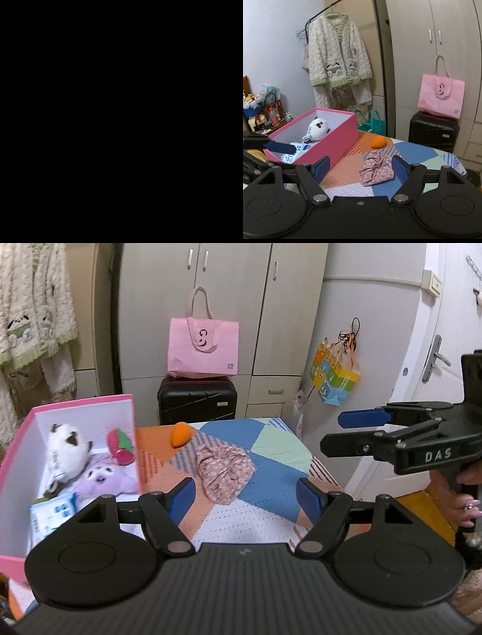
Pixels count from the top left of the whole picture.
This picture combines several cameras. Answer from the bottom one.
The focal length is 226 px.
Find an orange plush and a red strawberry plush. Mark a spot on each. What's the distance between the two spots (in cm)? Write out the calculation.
Orange plush: at (181, 437), depth ≈ 41.1 cm
Red strawberry plush: at (120, 446), depth ≈ 32.7 cm
Gap across the image ≈ 8.5 cm
Depth gap = 41.1 - 32.7 = 8.4 cm
Total distance = √(gap across the image² + depth gap²) = √(8.5² + 8.4²) = 12.0 cm
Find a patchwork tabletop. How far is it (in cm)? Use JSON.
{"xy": [280, 484], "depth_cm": 37.3}
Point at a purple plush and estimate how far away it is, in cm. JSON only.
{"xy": [102, 478], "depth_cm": 27.0}
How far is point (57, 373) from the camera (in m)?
0.808
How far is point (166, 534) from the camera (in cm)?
6.2
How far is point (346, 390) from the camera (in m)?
0.910
